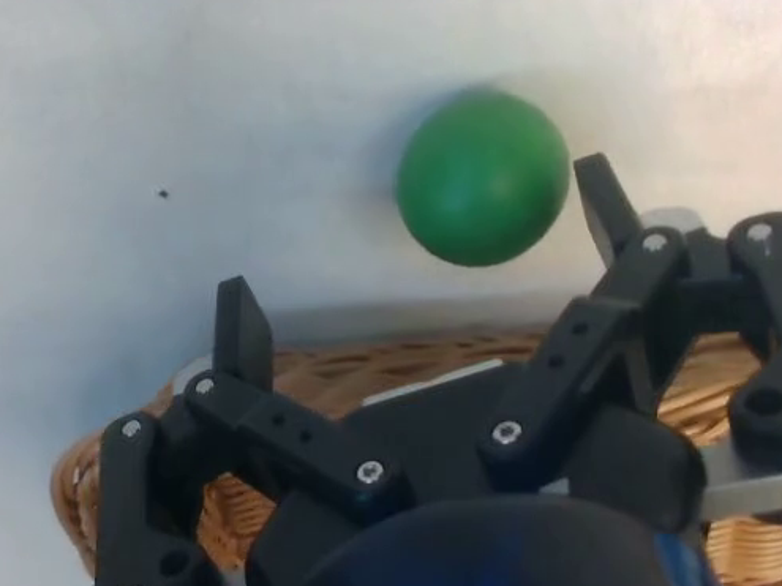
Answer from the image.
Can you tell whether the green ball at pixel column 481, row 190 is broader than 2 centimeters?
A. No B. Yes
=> B
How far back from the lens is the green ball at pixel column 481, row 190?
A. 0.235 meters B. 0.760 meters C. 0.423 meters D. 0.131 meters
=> A
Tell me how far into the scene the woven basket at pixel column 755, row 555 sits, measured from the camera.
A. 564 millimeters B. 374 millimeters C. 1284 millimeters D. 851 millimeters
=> B
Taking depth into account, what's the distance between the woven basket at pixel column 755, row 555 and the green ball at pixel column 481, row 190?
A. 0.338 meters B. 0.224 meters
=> B
